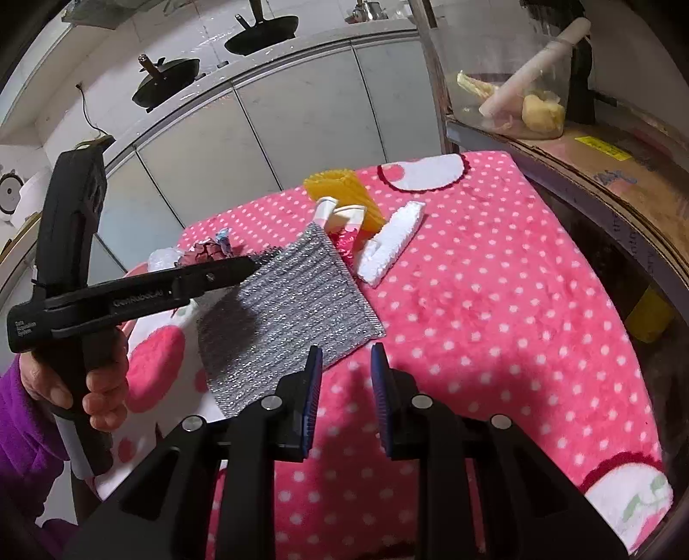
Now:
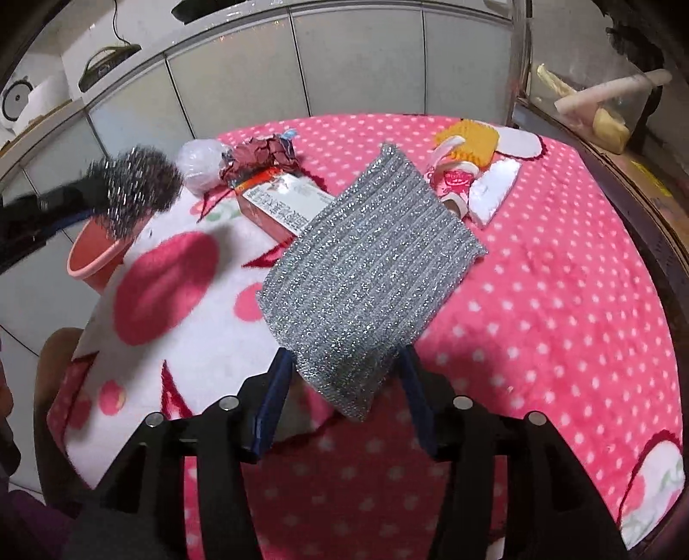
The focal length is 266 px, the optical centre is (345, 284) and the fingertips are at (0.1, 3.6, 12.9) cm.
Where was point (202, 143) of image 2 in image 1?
[163, 252]
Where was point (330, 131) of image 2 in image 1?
[264, 214]
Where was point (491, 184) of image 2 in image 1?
[387, 237]
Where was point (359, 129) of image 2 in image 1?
[287, 207]
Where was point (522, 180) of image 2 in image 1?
[433, 216]
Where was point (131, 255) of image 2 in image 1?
[128, 348]
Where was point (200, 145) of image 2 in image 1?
[161, 254]
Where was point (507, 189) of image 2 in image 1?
[405, 235]
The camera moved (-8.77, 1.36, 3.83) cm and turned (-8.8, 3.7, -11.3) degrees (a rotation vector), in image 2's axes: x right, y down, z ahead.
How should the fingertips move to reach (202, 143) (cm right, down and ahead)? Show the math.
Same point in image 1: (163, 252)
Lens distortion: too large to triangulate
Depth by eye ~ 20.8 cm
Right of the camera ~ -14.1 cm
Down from the camera ~ -13.9 cm
From the fingertips = (right, down, depth) - fingertips = (-14.1, -13.9, 20.8) - (0.1, 3.6, 12.9) = (-14.2, -17.5, 7.9) cm
Between the fingers? no
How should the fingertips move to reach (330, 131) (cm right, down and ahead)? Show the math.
Same point in image 1: (264, 214)
Lens distortion: large, but it has little effect on this depth
Corrected for the turn = (264, 214) rotated by (8.8, -3.7, 11.3) degrees = (260, 148)
Disparity in x = 260 - 330 = -70 px
Pixels from centre = 260 - 345 = -85 px
Depth = (focal length * move right - pixels from centre * move ahead) / disparity = (266 * (-8.77) - (-85) * 3.83) / (-70) = (-2332.82 - (-325.55)) / (-70) = -2007.27 / (-70) = 28.7 cm
Right of the camera ~ -1.8 cm
Down from the camera ~ -18.7 cm
From the fingertips = (right, down, depth) - fingertips = (-1.8, -18.7, 28.7) - (0.1, 3.6, 12.9) = (-1.9, -22.3, 15.8) cm
Between the fingers? no
